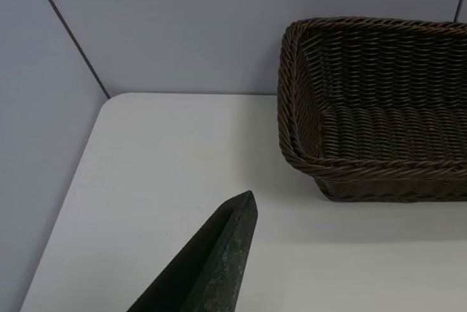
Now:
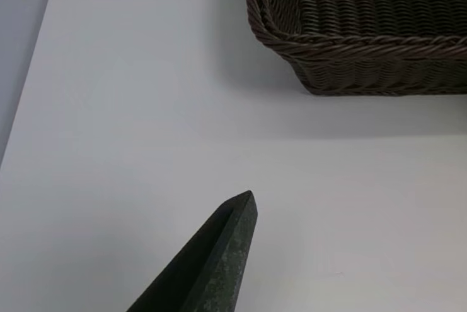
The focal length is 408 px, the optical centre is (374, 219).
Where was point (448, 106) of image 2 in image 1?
[455, 213]
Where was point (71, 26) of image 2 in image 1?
[117, 134]
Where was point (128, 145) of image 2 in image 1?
[158, 246]
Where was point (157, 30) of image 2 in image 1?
[193, 139]
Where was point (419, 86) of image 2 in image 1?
[429, 195]
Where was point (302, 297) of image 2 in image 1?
out of view
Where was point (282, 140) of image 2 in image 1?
[301, 243]
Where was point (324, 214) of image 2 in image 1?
out of view
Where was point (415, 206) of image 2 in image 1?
[425, 310]
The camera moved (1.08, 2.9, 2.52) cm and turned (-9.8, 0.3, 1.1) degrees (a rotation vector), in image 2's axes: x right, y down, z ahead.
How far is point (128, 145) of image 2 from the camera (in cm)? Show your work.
Same point in image 1: (158, 246)
Lens distortion: small
With the camera's turn undone = (158, 246) rotated by (9.8, -0.3, -1.1) degrees = (155, 180)
Disparity in y = 180 - 145 = 35 px
Pixels from centre = 180 - 219 = -39 px
Depth = (focal length · move down - pixels from centre · move ahead) / disparity = (408 · 2.9 - (-39) · 2.52) / 35 = (1183.2 - (-98.28)) / 35 = 1281.48 / 35 = 36.6 cm
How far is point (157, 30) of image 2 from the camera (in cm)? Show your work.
Same point in image 1: (193, 139)
Lens distortion: small
With the camera's turn undone = (193, 139) rotated by (9.8, -0.3, -1.1) degrees = (179, 67)
Disparity in y = 67 - 30 = 37 px
Pixels from centre = 67 - 219 = -152 px
Depth = (focal length · move down - pixels from centre · move ahead) / disparity = (408 · 2.9 - (-152) · 2.52) / 37 = (1183.2 - (-383.04)) / 37 = 1566.24 / 37 = 42.3 cm
